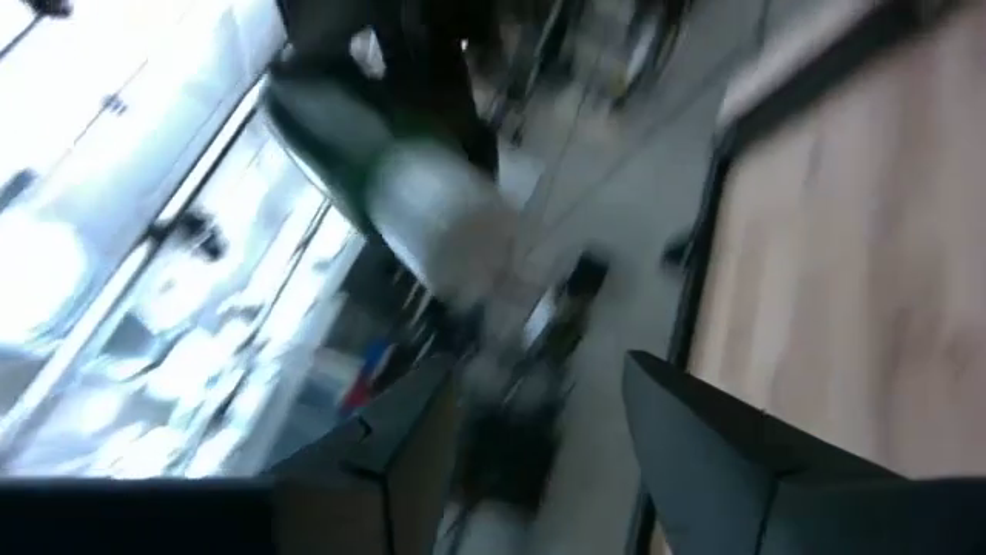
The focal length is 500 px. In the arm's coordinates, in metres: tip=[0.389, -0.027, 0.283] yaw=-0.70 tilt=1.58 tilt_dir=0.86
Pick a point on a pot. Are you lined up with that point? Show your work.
Pot: pixel (385, 170)
Where the gripper would land if lowered straight down: right of the picture
Gap right in the picture ≈ 0.009 m (measured in the arm's xy plane; from this camera angle, the point appears left of the landing spot)
Gap up in the picture ≈ 0.075 m
Picture right, in the arm's axes = (cos(yaw), sin(yaw)) = (cos(-0.70), sin(-0.70)) = (0.765, -0.644)
Picture up, in the arm's axes = (-sin(yaw), cos(yaw)) = (0.644, 0.765)
Move = gap right × picture right + gap up × picture up = 0.009 × (0.765, -0.644) + 0.075 × (0.644, 0.765) = (0.055, 0.052) m
Goal = tip + move = (0.389, -0.027) + (0.055, 0.052) = (0.444, 0.025) m
Distance to move = √(0.055² + 0.052²) = 0.076 m
Lined up (within 0.02 m)? 0.076 ≥ 0.02, so no
